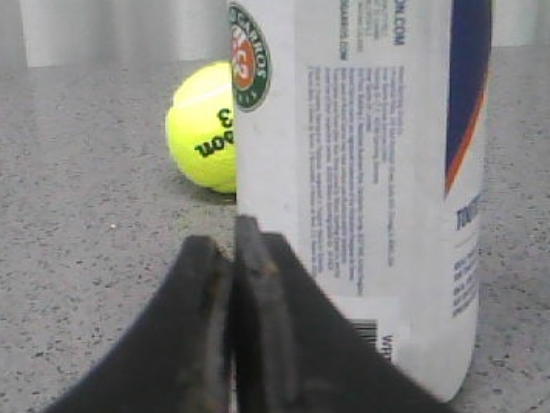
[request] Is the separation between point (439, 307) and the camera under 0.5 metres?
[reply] yes
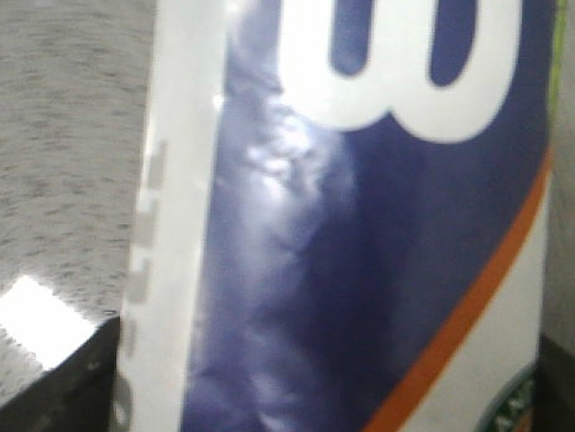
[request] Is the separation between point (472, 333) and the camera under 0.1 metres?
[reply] yes
